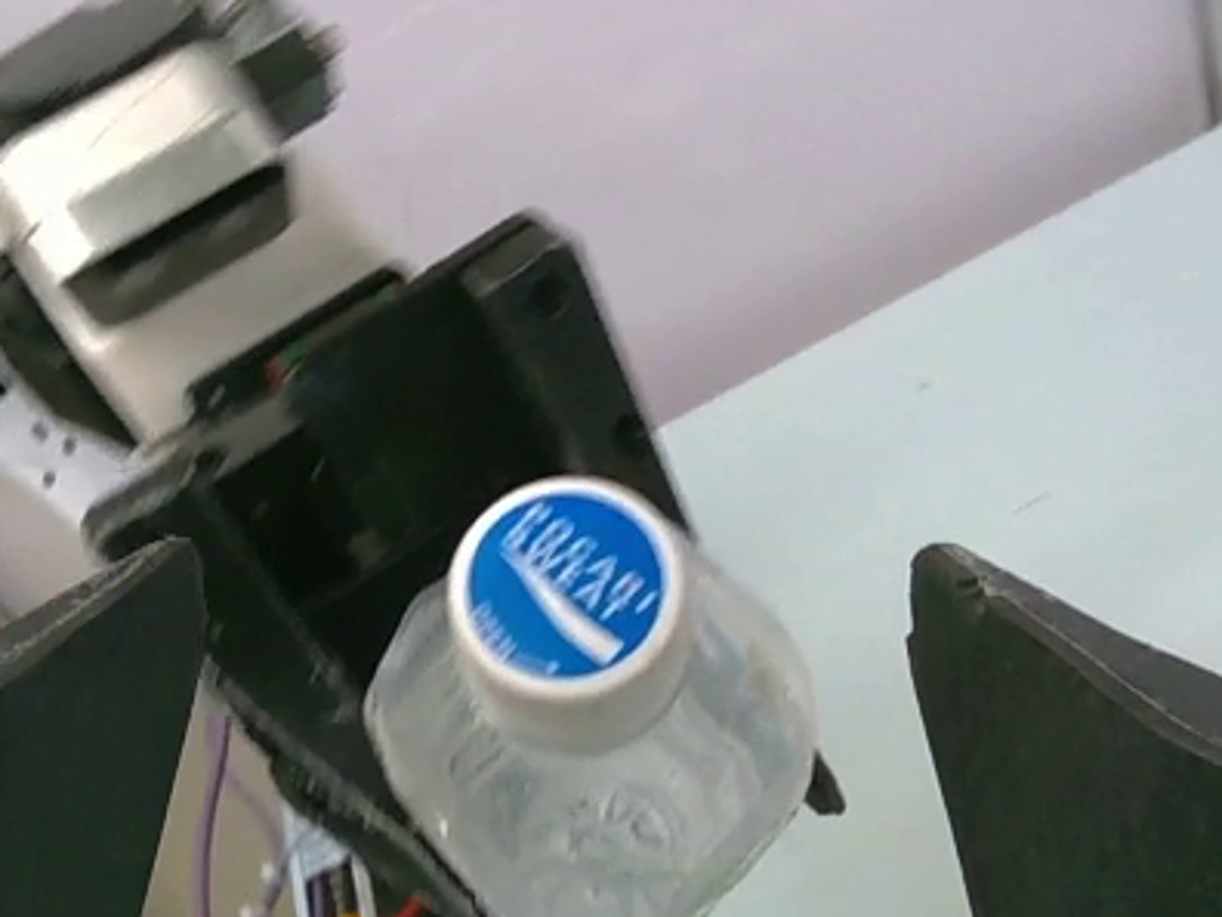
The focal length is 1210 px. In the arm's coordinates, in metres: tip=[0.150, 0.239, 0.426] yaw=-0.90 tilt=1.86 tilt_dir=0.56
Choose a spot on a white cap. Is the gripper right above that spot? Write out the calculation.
White cap: pixel (566, 582)
Spot straight below the gripper: (564, 584)
Error right in the image ≈ 0.000 m
Error up in the image ≈ 0.001 m
Image right, in the arm's axes = (cos(yaw), sin(yaw)) = (cos(-0.90), sin(-0.90)) = (0.622, -0.783)
Image up, in the arm's axes = (-sin(yaw), cos(yaw)) = (0.783, 0.622)
Move = error right · image right + error up · image up = 0.000 · (0.622, -0.783) + 0.001 · (0.783, 0.622) = (0.001, 0.001) m
Goal = tip + move = (0.150, 0.239) + (0.001, 0.001) = (0.151, 0.240) m
Length of the move = √(0.001² + 0.001²) = 0.001 m
Lined up (within 0.02 m)? 0.001 < 0.02, so yes
